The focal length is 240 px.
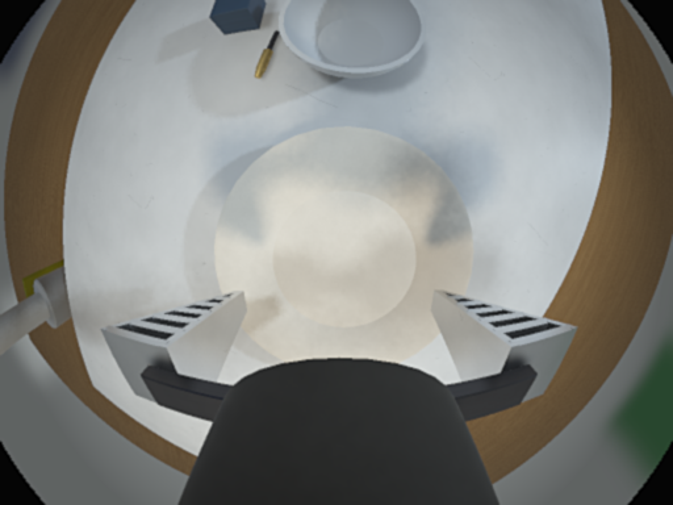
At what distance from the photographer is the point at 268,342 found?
0.16 metres

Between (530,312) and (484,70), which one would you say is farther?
(530,312)

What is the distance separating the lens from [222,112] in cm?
13.2

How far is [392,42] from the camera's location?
110mm

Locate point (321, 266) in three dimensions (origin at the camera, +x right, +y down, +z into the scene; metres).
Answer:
(-0.010, 0.009, 0.157)

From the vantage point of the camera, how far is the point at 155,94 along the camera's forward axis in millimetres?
123

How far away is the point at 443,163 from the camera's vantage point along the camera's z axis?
5.54 inches

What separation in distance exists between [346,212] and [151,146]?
0.534 feet

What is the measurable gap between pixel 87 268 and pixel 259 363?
23.3 cm

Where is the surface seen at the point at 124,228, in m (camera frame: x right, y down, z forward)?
(-0.190, -0.022, 0.154)

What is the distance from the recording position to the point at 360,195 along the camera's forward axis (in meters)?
0.14

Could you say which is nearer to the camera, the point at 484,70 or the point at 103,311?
the point at 484,70

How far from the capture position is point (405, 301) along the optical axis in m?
0.16

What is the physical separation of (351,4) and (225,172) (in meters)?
0.15

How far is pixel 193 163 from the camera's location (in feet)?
0.46

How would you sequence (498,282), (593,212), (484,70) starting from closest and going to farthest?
1. (484,70)
2. (498,282)
3. (593,212)

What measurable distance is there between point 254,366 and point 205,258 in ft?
0.34
